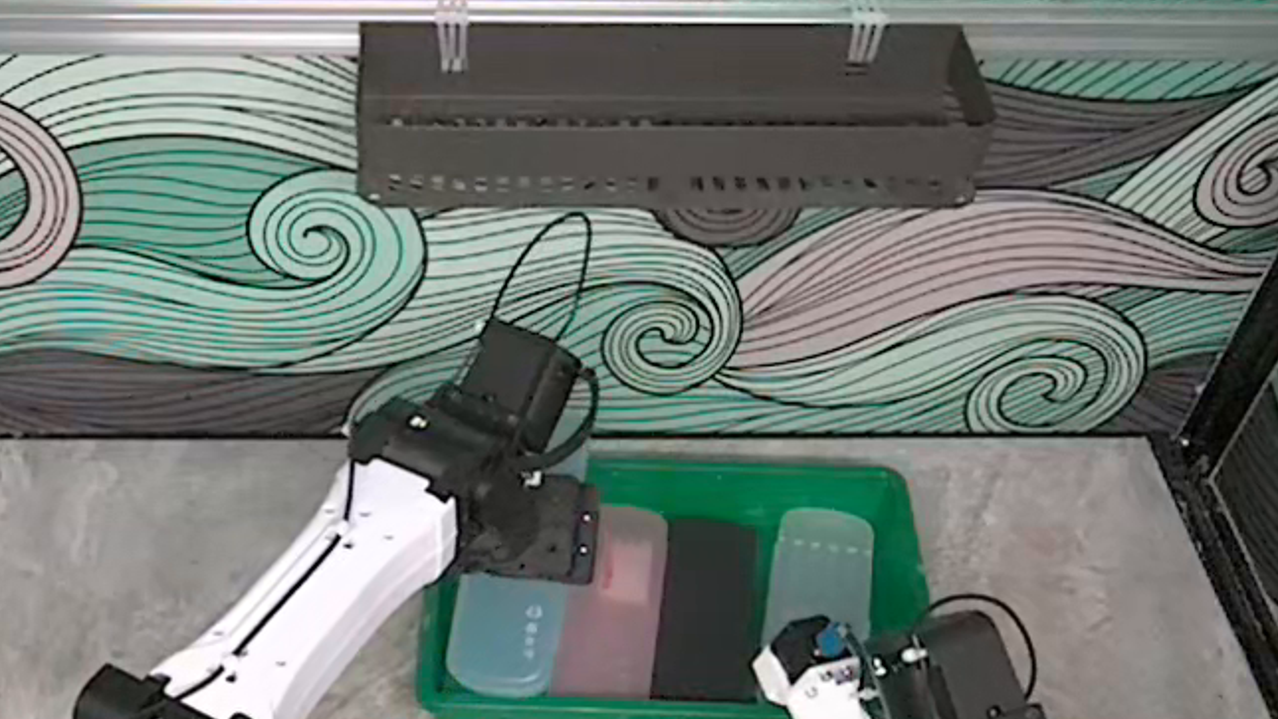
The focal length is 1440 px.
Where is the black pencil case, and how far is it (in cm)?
(706, 607), 110.6 cm
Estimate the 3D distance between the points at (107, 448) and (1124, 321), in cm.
86.7
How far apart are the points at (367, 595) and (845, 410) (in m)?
0.701
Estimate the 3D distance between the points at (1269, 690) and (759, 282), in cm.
50.1
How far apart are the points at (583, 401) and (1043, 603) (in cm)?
49.7
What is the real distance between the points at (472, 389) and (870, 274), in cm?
49.2
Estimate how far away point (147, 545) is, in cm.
117.7
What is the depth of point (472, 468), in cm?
74.7
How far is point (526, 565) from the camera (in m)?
0.921
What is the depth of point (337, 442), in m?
1.246
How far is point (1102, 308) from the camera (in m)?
1.183
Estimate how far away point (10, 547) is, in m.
1.166
